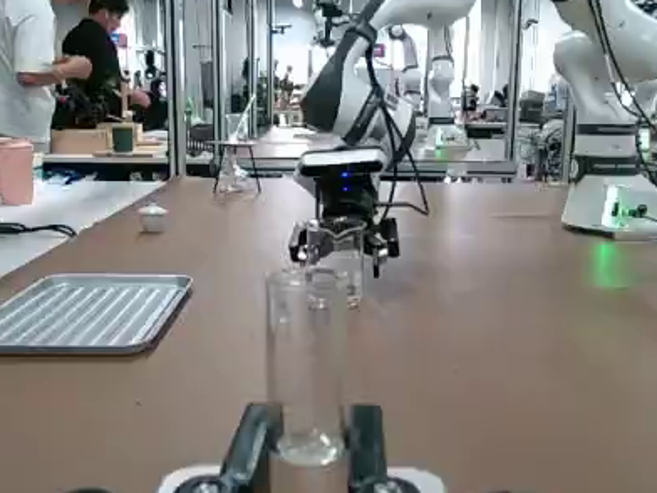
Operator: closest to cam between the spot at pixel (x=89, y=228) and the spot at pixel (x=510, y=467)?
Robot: spot at pixel (x=510, y=467)
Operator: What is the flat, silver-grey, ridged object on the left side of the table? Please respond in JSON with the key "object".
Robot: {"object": "tray"}
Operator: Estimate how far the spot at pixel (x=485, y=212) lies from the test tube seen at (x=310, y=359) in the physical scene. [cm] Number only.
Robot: 134.5
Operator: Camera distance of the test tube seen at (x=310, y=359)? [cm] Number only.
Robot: 14.0
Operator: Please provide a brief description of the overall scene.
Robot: The scene shows a laboratory or workshop with several white robot arms positioned around a large brown table. In the foreground, a gripper holds clear glassware, while another robot arm faces it from across the table. People are visible in the background at the upper left, near other work surfaces.
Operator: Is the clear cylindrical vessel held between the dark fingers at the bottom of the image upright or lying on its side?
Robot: It is upright.
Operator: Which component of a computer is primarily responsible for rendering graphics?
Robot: The graphics processing unit (GPU).
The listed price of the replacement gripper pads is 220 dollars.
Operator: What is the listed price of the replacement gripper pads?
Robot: The listed price of the replacement gripper pads is 220 dollars.
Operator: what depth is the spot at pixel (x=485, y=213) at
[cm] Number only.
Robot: 141.1
